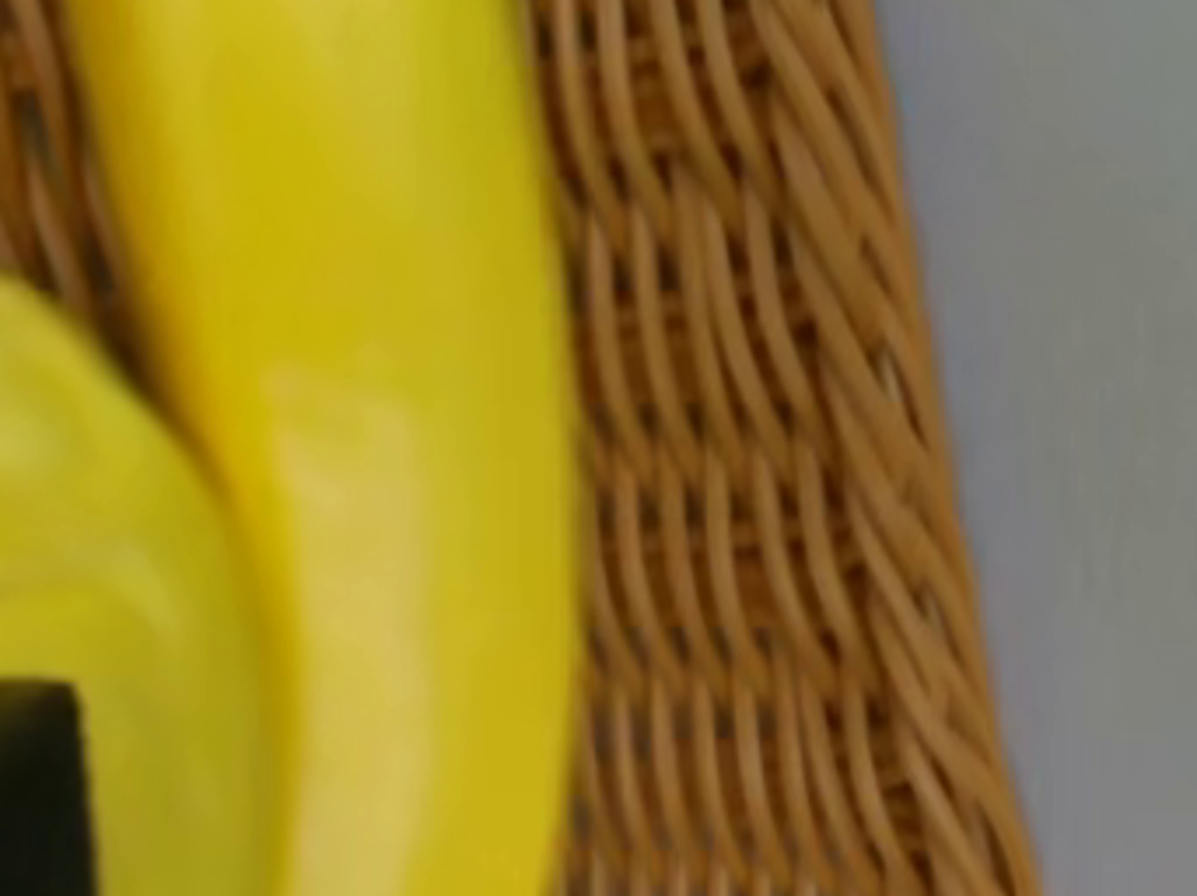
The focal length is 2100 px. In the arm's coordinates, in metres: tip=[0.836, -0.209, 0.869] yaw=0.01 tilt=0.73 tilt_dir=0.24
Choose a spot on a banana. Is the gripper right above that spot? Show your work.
Banana: pixel (327, 267)
Where the gripper would land: (263, 512)
Error right in the image ~ 0.006 m
Error up in the image ~ 0.019 m
Image right, in the arm's axes = (cos(yaw), sin(yaw)) = (cos(0.01), sin(0.01)) = (1.000, 0.010)
Image up, in the arm's axes = (-sin(yaw), cos(yaw)) = (-0.010, 1.000)
Move = error right * image right + error up * image up = 0.006 * (1.000, 0.010) + 0.019 * (-0.010, 1.000) = (0.006, 0.019) m
Target = tip + move = (0.836, -0.209) + (0.006, 0.019) = (0.842, -0.190) m
Distance to move = sqrt(0.006**2 + 0.019**2) = 0.01992 m
Lined up (within 0.02 m)? 0.01992 < 0.02, so yes
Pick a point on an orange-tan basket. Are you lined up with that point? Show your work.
Orange-tan basket: pixel (708, 92)
Where the gripper would land: (263, 512)
Error right in the image ~ 0.044 m
Error up in the image ~ 0.029 m
Image right, in the arm's axes = (cos(yaw), sin(yaw)) = (cos(0.01), sin(0.01)) = (1.000, 0.010)
Image up, in the arm's axes = (-sin(yaw), cos(yaw)) = (-0.010, 1.000)
Move = error right * image right + error up * image up = 0.044 * (1.000, 0.010) + 0.029 * (-0.010, 1.000) = (0.044, 0.029) m
Target = tip + move = (0.836, -0.209) + (0.044, 0.029) = (0.880, -0.180) m
Distance to move = sqrt(0.044**2 + 0.029**2) = 0.053 m
Lined up (within 0.02 m)? 0.053 >= 0.02, so no
